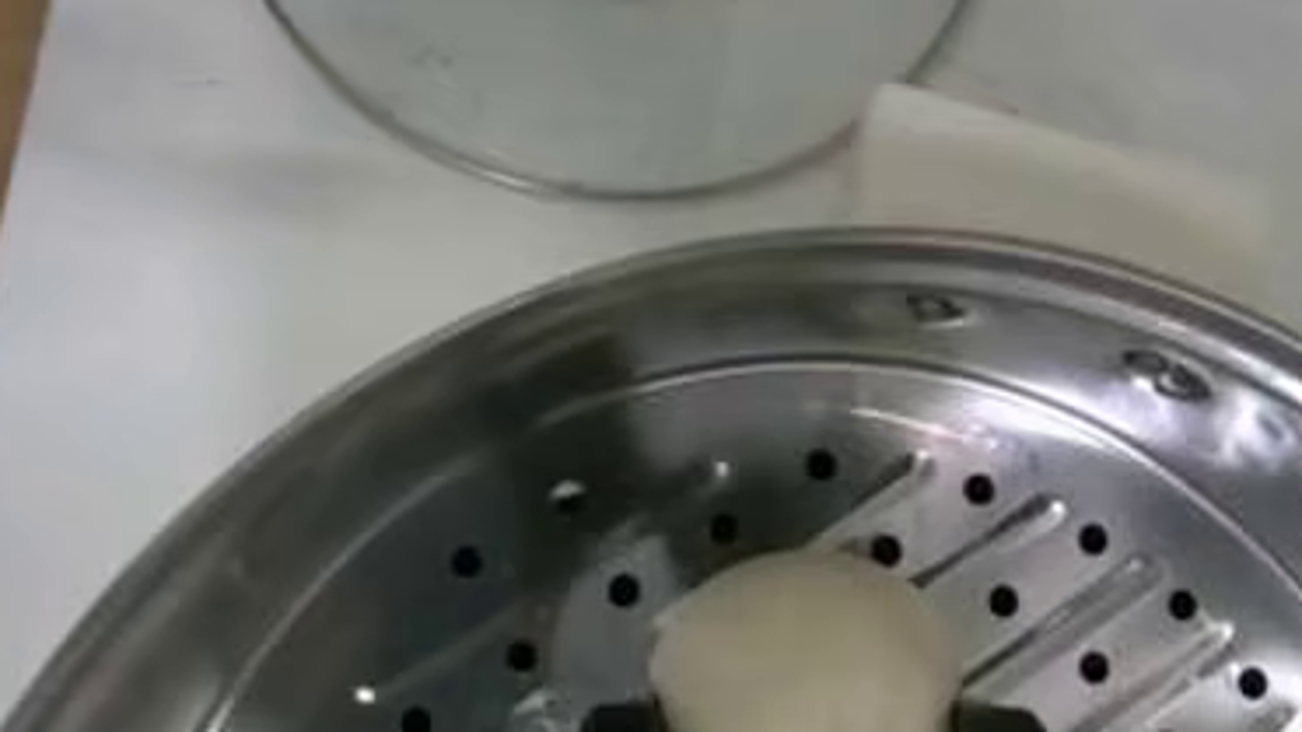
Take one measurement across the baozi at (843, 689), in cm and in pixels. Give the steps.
Real span ≈ 6.1 cm
Edge pixels: (656, 689), (957, 689)
Span in pixels = 957 - 656 = 301 px
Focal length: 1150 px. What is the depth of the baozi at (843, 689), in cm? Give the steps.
Distance = focal length * real span / span in pixels = 1150 * 6.1 / 301 = 23.3 cm
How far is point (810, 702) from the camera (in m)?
0.226
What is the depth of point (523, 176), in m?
0.397
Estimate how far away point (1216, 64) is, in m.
0.430
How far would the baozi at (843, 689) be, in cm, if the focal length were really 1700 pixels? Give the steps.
Distance = focal length * real span / span in pixels = 1700 * 6.1 / 301 = 34.5 cm
